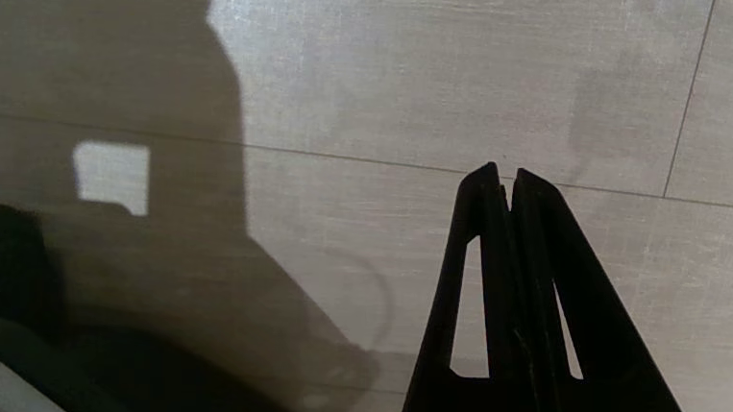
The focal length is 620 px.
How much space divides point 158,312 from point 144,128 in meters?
0.144

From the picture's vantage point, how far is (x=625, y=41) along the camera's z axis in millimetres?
386

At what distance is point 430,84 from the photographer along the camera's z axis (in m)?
0.415

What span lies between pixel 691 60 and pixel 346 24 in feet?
0.752

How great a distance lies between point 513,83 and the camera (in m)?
0.406

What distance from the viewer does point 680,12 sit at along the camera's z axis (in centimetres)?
37.4

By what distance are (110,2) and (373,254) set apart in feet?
0.791

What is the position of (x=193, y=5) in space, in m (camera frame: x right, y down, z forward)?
(-0.110, -0.130, 0.423)

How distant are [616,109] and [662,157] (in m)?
0.049

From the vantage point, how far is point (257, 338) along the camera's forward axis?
49.7 centimetres

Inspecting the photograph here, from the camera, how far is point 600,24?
38.5 cm

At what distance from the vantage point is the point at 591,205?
42.4cm

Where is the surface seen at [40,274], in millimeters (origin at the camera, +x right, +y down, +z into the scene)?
(-231, 49, 484)

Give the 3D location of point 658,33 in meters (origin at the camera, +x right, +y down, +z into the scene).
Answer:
(0.191, -0.114, 0.380)

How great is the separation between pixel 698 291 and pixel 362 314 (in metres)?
0.255

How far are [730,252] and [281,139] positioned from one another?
13.12 inches

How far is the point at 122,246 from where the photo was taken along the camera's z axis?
0.488 metres

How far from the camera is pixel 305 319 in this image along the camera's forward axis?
48.6 centimetres
